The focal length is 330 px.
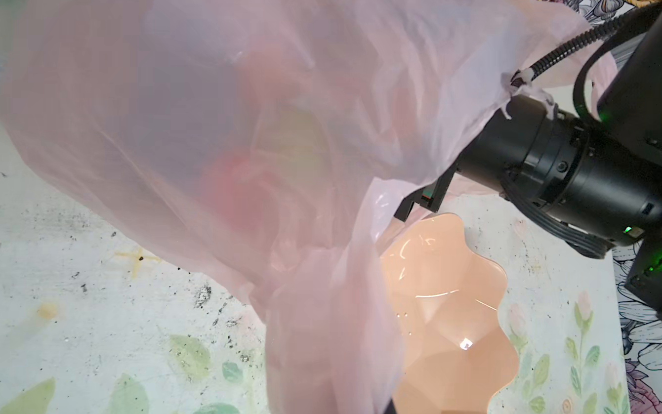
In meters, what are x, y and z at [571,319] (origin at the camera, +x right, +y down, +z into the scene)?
(0.408, 0.177, 0.529)

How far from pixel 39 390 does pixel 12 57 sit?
0.757 ft

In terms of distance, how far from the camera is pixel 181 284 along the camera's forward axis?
0.305 metres

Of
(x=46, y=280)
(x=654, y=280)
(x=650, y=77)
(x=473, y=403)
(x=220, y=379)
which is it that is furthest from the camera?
(x=473, y=403)

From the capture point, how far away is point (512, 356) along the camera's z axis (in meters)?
0.370

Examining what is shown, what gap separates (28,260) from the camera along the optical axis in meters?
0.268

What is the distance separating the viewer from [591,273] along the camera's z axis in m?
0.572

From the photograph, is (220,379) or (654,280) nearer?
(654,280)

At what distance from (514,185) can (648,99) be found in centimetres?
6.7

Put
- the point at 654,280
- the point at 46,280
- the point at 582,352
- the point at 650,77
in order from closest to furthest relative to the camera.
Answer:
the point at 650,77, the point at 654,280, the point at 46,280, the point at 582,352

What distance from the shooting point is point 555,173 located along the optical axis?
0.540 feet

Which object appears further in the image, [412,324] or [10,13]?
[412,324]

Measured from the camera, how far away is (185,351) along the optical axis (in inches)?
11.81

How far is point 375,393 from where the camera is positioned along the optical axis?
0.077 metres

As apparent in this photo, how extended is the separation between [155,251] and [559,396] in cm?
58.6

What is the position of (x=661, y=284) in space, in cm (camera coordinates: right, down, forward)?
(15.5, 3.4, 14.1)

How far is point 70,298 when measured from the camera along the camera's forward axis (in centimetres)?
27.5

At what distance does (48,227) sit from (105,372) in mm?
111

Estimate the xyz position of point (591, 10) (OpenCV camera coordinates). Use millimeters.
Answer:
(504, -354, 579)

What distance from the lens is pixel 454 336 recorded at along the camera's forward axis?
39.5 cm

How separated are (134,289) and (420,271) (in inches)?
11.18

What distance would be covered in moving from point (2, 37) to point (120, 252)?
0.177 metres
